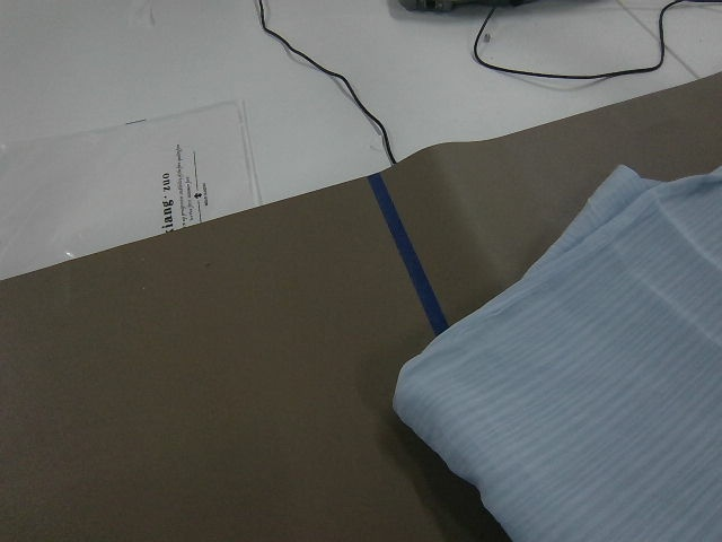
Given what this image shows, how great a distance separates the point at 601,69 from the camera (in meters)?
0.60

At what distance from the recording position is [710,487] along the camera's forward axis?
271 mm

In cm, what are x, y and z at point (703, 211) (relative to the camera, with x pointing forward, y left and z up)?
(35.8, -23.4, 4.3)

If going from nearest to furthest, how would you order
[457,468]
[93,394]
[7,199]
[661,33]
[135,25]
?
[457,468], [93,394], [7,199], [661,33], [135,25]

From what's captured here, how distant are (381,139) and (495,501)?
1.319 ft

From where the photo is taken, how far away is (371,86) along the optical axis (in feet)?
2.00

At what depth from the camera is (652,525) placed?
10.22 inches

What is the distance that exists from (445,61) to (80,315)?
1.592ft

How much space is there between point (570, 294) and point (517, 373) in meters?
0.07

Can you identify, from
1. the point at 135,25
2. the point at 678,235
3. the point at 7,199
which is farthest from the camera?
the point at 135,25

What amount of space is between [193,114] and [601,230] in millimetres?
463

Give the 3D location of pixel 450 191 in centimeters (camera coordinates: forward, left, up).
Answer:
(38.0, -6.5, 6.0)

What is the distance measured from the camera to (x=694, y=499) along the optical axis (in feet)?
0.88

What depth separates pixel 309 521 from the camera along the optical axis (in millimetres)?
276

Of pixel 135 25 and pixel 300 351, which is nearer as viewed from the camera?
pixel 300 351

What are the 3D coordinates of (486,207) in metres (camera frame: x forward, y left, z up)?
(0.374, -0.089, 0.048)

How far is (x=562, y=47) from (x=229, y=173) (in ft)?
1.36

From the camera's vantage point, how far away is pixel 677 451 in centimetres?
28.1

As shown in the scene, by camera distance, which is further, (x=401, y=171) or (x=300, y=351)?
(x=401, y=171)

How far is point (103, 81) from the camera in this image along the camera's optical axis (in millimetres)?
646

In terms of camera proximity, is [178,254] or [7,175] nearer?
[178,254]

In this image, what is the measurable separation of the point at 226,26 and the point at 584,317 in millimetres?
604

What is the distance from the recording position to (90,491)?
0.29 m
